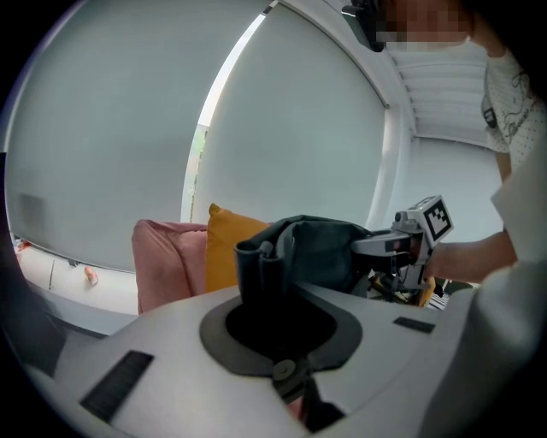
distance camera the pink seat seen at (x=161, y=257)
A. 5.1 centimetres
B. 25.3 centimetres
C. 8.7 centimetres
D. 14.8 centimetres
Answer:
B
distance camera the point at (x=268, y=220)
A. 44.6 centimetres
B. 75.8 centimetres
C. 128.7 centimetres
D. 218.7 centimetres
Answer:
B
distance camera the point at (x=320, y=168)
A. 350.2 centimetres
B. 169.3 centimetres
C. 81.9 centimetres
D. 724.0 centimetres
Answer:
C
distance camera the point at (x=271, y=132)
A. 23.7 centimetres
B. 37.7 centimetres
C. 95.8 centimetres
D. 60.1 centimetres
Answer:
D
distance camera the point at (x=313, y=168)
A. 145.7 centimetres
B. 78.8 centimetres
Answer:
B
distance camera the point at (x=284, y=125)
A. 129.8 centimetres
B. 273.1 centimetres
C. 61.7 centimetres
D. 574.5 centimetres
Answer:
C
